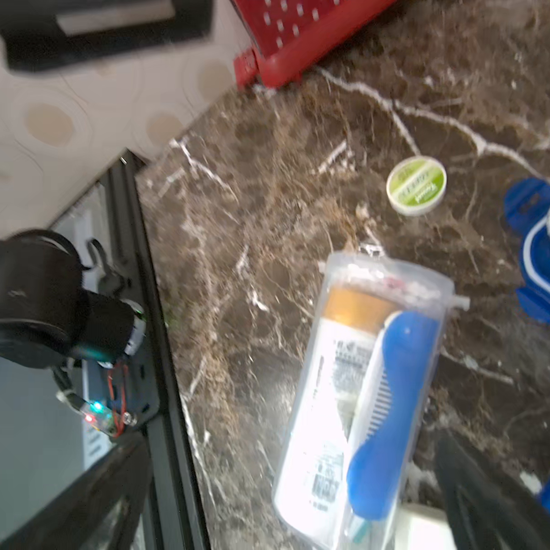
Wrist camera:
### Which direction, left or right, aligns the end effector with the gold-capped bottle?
Right.

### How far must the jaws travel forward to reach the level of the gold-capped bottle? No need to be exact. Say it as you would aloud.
Six centimetres.

